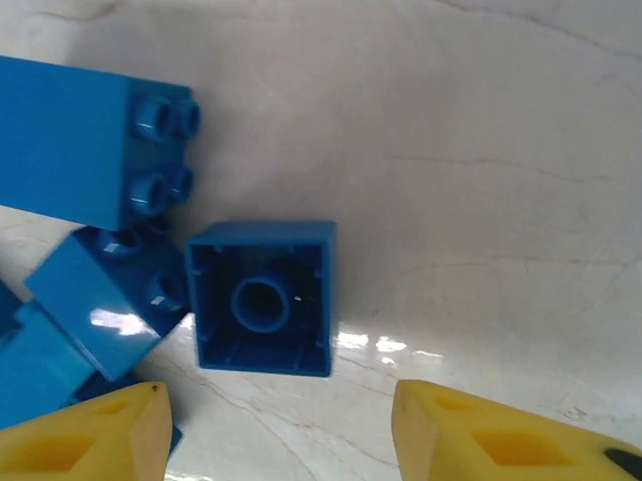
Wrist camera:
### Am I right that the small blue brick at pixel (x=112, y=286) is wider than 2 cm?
yes

